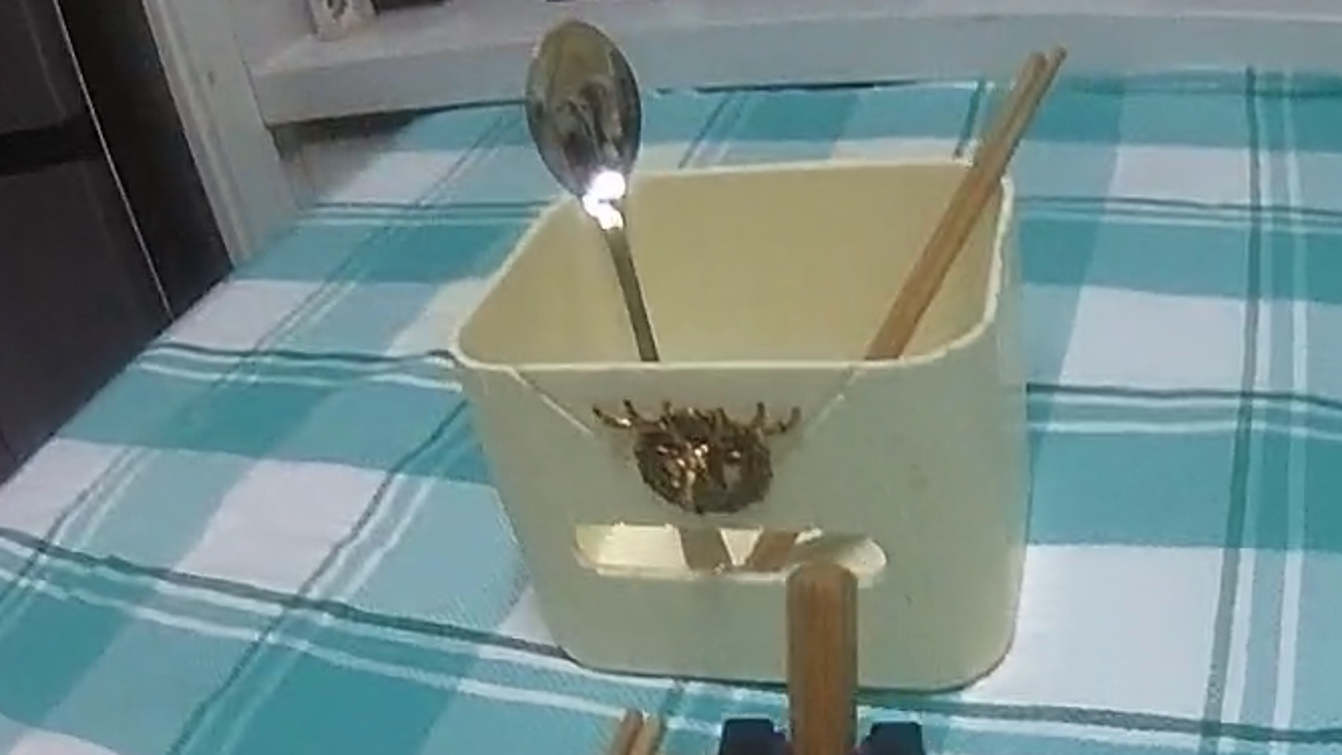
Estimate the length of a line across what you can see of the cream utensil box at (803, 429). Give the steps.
Physical span: about 15.9 cm
Edges: (481, 445), (1023, 419)
Span in pixels = sqrt((1023 - 481)^2 + (445 - 419)^2) = 543 px
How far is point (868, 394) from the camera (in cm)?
32.0
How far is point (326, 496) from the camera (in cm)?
51.7
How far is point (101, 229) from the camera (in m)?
1.022
